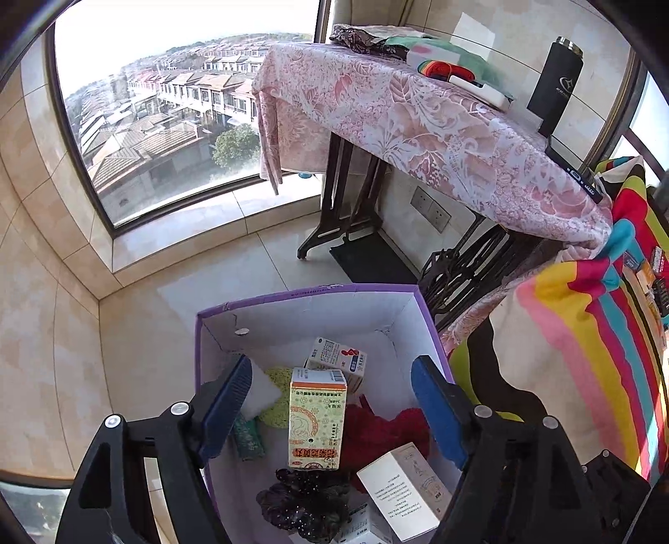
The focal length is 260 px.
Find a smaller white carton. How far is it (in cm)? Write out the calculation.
Pixel: (339, 358)
Opposite edges: (311, 352), (363, 375)
Size in pixels = sqrt((363 - 311)^2 + (375 - 352)^2) = 57 px
Physical size: about 6.8 cm
Distance from the camera = focal length * physical size / size in pixels = 260 * 6.8 / 57 = 31.0 cm
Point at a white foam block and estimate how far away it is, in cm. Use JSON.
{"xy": [264, 389], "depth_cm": 27.1}
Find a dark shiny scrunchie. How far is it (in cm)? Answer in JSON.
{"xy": [303, 504], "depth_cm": 19.0}
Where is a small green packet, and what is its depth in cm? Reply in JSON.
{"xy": [249, 440], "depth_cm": 24.5}
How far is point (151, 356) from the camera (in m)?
0.696
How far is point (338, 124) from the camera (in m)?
0.381
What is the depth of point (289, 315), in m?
0.286
